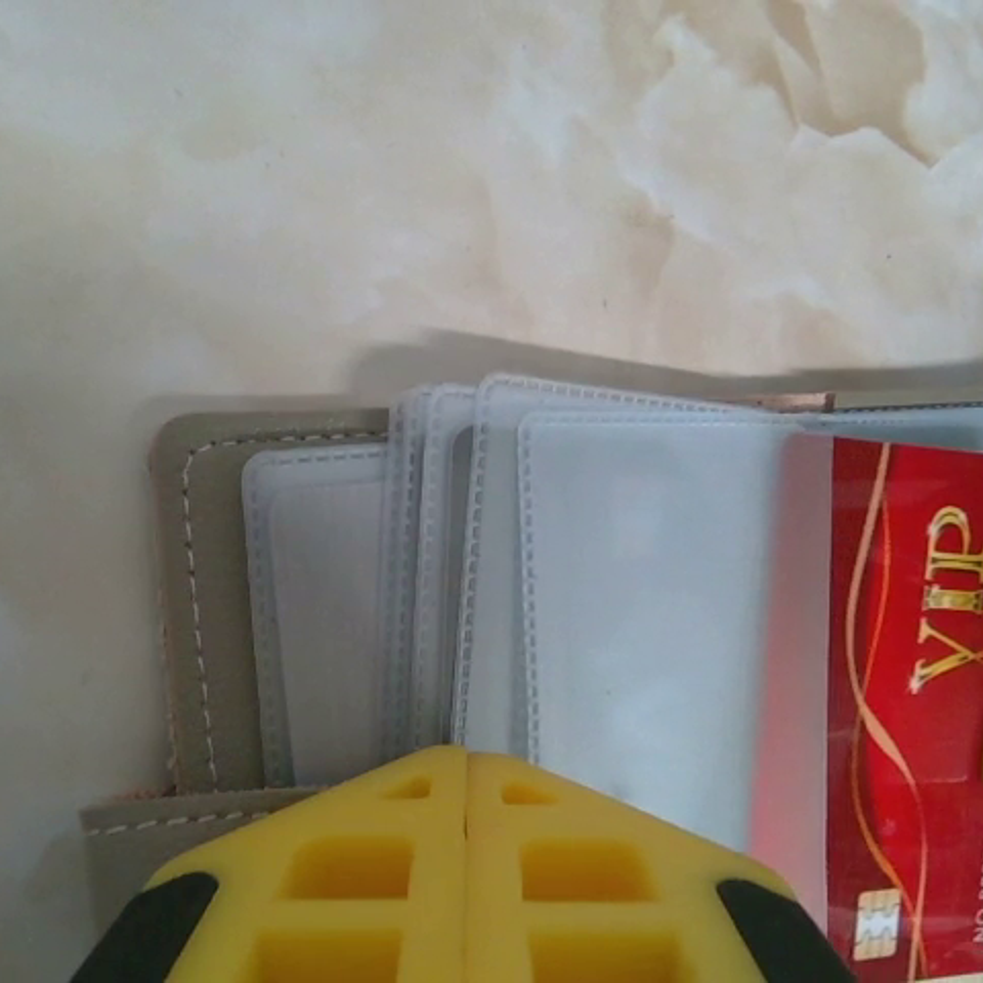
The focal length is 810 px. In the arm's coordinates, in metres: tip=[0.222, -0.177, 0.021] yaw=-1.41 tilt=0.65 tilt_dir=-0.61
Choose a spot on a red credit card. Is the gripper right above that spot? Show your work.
Red credit card: pixel (932, 676)
Spot straight below the gripper: (421, 761)
Gap right in the picture ≈ 0.079 m
Gap up in the picture ≈ 0.006 m
Picture right, in the arm's axes = (cos(yaw), sin(yaw)) = (cos(-1.41), sin(-1.41)) = (0.160, -0.987)
Picture up, in the arm's axes = (-sin(yaw), cos(yaw)) = (0.987, 0.160)
Move = gap right × picture right + gap up × picture up = 0.079 × (0.160, -0.987) + 0.006 × (0.987, 0.160) = (0.019, -0.077) m
Goal = tip + move = (0.222, -0.177) + (0.019, -0.077) = (0.241, -0.254) m
Length of the move = √(0.019² + (-0.077)²) = 0.079 m
Lined up (within 0.02 m)? 0.079 ≥ 0.02, so no
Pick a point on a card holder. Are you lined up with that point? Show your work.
Card holder: pixel (207, 613)
Spot straight below the gripper: (421, 761)
Gap right in the picture ≈ -0.028 m
Gap up in the picture ≈ 0.022 m
Picture right, in the arm's axes = (cos(yaw), sin(yaw)) = (cos(-1.41), sin(-1.41)) = (0.160, -0.987)
Picture up, in the arm's axes = (-sin(yaw), cos(yaw)) = (0.987, 0.160)
Move = gap right × picture right + gap up × picture up = -0.028 × (0.160, -0.987) + 0.022 × (0.987, 0.160) = (0.017, 0.031) m
Goal = tip + move = (0.222, -0.177) + (0.017, 0.031) = (0.239, -0.146) m
Length of the move = √(0.017² + 0.031²) = 0.035 m
Lined up (within 0.02 m)? 0.035 ≥ 0.02, so no
